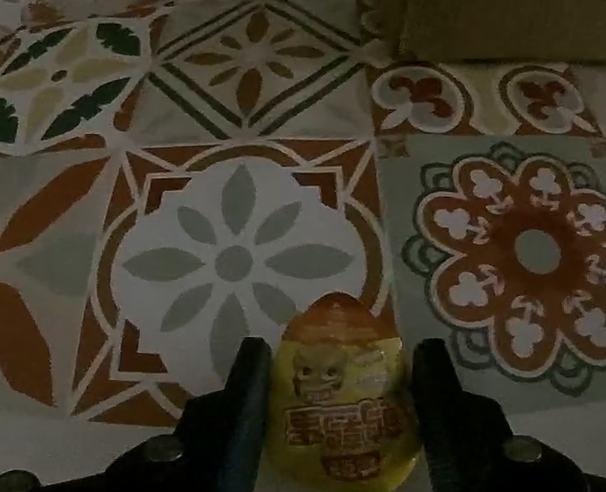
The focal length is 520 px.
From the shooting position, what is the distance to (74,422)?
4.78 inches

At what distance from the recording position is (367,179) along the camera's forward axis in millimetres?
162

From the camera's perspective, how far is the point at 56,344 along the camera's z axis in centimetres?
13.4

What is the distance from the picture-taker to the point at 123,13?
22.9 cm

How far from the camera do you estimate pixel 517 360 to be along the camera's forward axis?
12.5 cm

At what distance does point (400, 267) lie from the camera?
0.143 metres

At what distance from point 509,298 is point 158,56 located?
0.549ft

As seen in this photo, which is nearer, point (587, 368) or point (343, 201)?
point (587, 368)

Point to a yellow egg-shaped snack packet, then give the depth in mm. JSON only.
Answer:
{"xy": [343, 400], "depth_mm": 104}

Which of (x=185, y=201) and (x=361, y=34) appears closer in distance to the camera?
(x=185, y=201)

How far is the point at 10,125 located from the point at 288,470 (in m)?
0.174

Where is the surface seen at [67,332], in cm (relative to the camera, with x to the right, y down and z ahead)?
(-6.7, 2.5, 13.6)

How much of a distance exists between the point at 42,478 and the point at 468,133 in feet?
0.559

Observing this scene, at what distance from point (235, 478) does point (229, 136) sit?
0.123 metres

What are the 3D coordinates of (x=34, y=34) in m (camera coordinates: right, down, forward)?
(-0.142, -0.107, 0.227)

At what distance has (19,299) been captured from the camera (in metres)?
0.142

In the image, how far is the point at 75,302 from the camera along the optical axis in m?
0.141

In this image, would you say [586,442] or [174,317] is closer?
[586,442]
